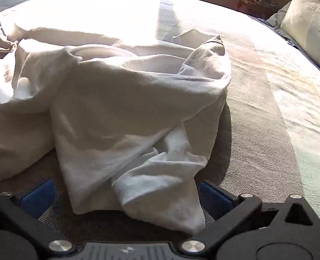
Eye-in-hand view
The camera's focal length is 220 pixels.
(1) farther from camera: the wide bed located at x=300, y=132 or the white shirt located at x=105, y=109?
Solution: The wide bed
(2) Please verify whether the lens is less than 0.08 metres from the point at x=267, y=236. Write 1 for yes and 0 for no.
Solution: 1
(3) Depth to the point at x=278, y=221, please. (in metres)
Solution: Around 0.069 metres
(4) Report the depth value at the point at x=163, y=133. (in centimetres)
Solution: Around 19.0 centimetres
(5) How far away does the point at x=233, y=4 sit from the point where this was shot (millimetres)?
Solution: Around 2019 millimetres
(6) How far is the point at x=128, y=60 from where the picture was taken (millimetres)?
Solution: Around 231 millimetres
